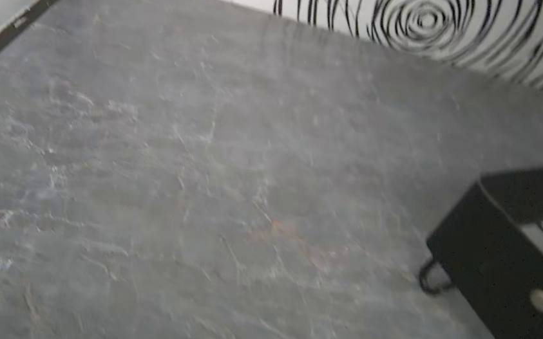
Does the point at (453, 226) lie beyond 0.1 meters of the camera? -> yes
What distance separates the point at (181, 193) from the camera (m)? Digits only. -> 0.292
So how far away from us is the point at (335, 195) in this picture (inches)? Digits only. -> 13.3
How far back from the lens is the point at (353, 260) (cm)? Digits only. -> 30.6
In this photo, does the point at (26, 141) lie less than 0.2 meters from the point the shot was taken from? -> no
